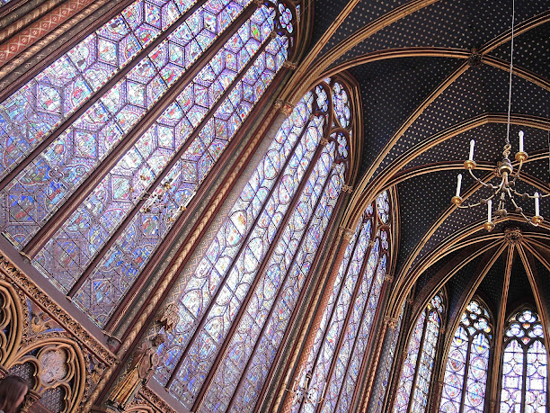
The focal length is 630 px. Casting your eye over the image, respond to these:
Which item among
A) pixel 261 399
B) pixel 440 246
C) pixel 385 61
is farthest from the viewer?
pixel 440 246

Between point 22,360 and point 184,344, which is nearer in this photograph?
point 22,360

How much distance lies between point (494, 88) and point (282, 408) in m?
9.42

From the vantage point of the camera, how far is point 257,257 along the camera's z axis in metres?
12.6

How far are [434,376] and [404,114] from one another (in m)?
8.60

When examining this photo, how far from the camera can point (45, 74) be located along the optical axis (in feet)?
28.9

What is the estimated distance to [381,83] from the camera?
1635cm

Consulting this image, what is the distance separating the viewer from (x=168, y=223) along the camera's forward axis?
10.6 meters

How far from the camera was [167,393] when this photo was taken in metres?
10.3

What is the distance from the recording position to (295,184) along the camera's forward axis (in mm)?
14122

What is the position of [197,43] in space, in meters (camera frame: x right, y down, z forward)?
(-1.43, -2.99, 11.57)

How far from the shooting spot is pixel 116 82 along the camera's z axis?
32.3 feet

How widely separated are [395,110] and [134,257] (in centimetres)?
923

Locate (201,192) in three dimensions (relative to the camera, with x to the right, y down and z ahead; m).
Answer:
(-1.31, -0.26, 11.23)

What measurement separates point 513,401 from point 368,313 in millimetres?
5560

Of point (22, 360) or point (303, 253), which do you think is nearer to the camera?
point (22, 360)

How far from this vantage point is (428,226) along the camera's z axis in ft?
62.1

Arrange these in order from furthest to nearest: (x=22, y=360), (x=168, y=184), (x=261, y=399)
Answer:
(x=261, y=399) > (x=168, y=184) > (x=22, y=360)

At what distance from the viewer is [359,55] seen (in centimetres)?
1469

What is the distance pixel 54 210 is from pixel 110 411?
9.56ft

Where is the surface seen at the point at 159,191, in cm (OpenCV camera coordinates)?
(-191, -25, 1038)

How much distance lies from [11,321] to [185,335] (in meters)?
3.41
